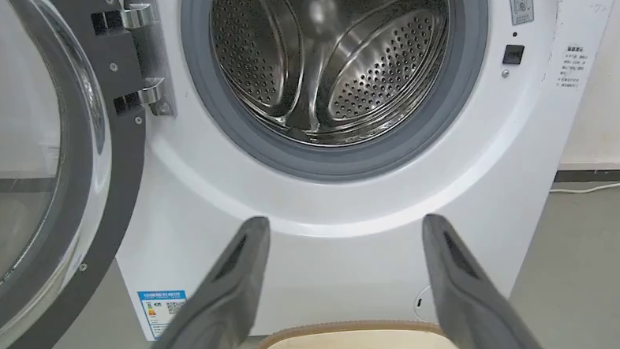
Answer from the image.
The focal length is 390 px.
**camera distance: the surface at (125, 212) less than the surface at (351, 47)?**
yes

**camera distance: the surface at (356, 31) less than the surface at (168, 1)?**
no

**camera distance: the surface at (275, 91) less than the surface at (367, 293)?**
no

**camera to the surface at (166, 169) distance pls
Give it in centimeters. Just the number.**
48.4

